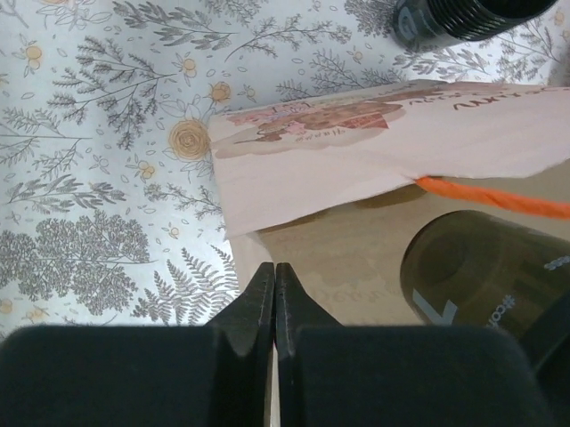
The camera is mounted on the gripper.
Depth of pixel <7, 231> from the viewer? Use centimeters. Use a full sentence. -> The z-distance from the camera to pixel <7, 231> is 36.3cm.
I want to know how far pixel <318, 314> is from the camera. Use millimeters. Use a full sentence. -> In this image, the depth of pixel <318, 314> is roughly 92mm.
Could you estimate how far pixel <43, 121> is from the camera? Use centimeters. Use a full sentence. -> The distance between the lens and pixel <43, 121> is 35.5cm.
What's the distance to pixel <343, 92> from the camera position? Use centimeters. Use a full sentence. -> Looking through the camera, pixel <343, 92> is about 39.6cm away.
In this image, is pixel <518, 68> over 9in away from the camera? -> Yes
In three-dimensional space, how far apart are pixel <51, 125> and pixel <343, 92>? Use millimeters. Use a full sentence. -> The direct distance between pixel <51, 125> and pixel <343, 92> works out to 286mm.
